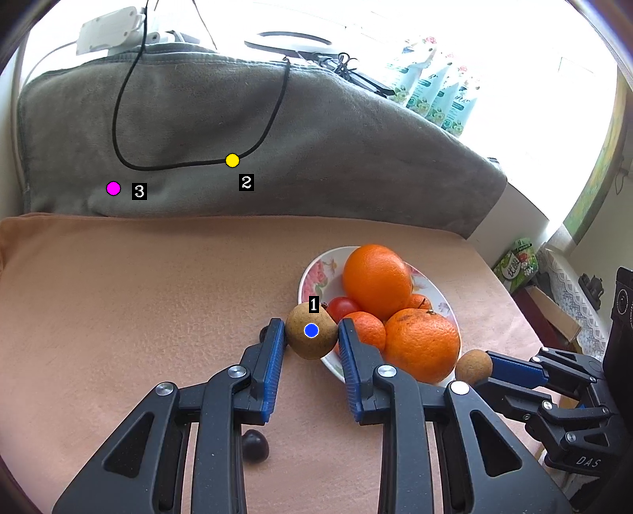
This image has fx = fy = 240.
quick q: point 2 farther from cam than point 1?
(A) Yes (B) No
A
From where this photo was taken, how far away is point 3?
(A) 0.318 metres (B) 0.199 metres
B
